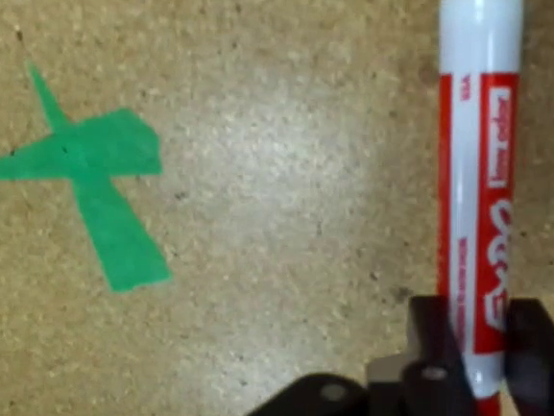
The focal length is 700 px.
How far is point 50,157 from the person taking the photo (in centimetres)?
21.7

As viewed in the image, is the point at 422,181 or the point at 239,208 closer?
the point at 422,181

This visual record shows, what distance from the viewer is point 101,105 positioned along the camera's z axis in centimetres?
20.3

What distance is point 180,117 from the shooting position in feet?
0.65

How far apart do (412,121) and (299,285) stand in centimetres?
6.6

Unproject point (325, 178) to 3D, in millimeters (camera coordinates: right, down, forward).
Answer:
(14, -8, 197)

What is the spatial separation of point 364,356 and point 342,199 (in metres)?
0.06

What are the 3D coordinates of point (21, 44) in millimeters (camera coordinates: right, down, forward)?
(-67, -43, 199)

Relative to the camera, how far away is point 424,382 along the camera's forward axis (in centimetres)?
12.0

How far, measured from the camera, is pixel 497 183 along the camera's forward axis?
15.0 cm

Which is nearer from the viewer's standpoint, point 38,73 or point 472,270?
point 472,270

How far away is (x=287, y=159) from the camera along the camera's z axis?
19.7 cm

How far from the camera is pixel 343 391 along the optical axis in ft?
0.38

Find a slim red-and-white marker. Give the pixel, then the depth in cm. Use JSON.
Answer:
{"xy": [479, 191], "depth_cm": 15.0}

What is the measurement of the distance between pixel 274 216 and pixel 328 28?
0.191 ft

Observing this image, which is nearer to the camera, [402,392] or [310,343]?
[402,392]

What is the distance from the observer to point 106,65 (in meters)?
0.20

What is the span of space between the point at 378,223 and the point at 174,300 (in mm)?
76
